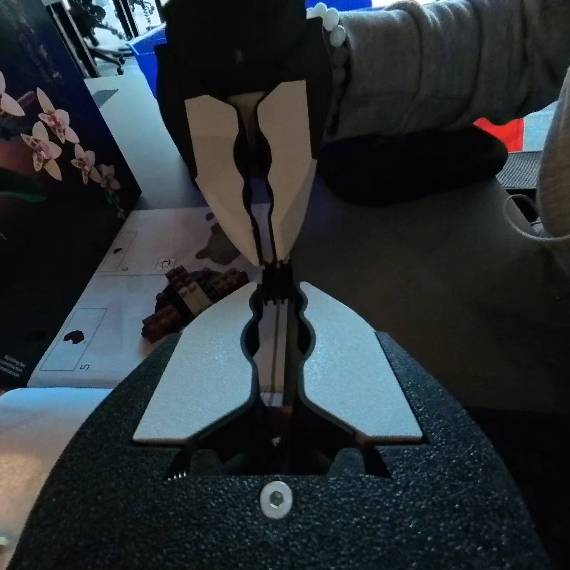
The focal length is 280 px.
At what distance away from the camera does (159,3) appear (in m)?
3.399

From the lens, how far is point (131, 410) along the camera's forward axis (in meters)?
0.067

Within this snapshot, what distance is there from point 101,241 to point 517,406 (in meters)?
0.335

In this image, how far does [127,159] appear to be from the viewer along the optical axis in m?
0.386

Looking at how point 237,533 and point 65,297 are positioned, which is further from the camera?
point 65,297

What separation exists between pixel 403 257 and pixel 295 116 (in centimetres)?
14.0

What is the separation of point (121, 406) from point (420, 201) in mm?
295

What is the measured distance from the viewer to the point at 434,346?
7.20 inches

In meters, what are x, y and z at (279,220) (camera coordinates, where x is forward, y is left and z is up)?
(0.145, 0.003, 0.032)

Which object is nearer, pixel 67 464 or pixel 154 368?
pixel 67 464

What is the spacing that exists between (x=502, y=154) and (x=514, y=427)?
0.868ft

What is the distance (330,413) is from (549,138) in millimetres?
268

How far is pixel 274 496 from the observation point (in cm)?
4.9

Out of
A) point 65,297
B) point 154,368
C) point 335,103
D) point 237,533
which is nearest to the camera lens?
point 237,533

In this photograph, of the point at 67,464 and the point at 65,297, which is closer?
the point at 67,464

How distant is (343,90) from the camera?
22.9cm

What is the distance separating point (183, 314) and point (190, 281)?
0.030 m

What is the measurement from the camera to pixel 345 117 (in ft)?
0.802

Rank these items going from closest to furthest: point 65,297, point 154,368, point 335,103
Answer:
point 154,368
point 65,297
point 335,103

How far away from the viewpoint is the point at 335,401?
0.070m

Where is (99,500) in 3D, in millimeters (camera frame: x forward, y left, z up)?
(49, 36, -41)

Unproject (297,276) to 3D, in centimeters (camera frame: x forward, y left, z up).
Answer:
(23.1, -0.9, 0.5)

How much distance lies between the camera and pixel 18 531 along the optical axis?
0.129 m
